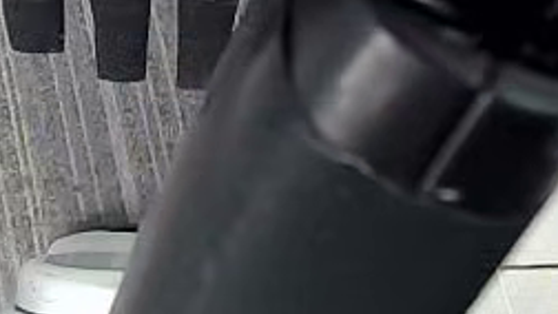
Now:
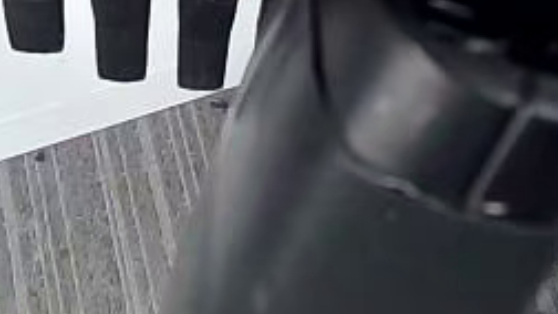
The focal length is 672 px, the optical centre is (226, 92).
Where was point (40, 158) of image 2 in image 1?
out of view
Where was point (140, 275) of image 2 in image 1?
out of view
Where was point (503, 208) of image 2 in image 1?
on the gripper
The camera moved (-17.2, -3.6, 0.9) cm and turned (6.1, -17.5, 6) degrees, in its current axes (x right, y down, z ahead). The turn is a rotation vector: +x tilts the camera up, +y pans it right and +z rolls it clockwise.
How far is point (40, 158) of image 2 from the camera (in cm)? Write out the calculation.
Match in image 1: out of view, so can't triangulate
Depth ≈ 75.9 cm
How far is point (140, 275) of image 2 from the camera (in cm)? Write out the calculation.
Match in image 1: out of view, so can't triangulate
Depth ≈ 69.3 cm
